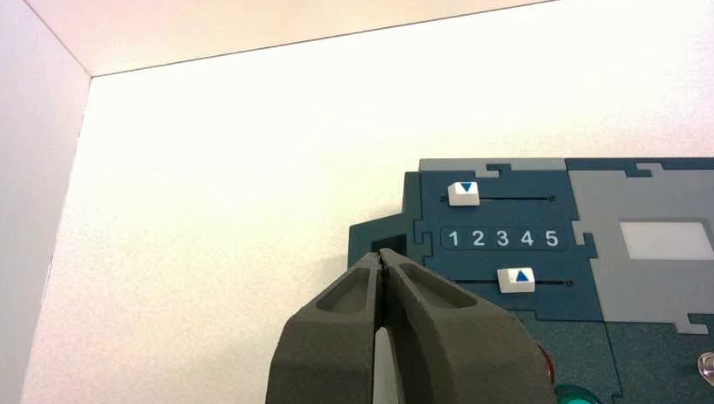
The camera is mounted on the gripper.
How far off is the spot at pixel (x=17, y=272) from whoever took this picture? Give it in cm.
31.4 cm
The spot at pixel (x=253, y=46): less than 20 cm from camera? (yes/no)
No
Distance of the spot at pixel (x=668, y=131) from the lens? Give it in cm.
33.4 cm
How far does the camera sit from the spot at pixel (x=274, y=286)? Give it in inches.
12.2 in
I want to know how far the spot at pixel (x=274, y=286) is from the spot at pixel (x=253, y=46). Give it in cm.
28.0 cm
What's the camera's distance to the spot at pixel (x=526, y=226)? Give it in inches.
9.5 in
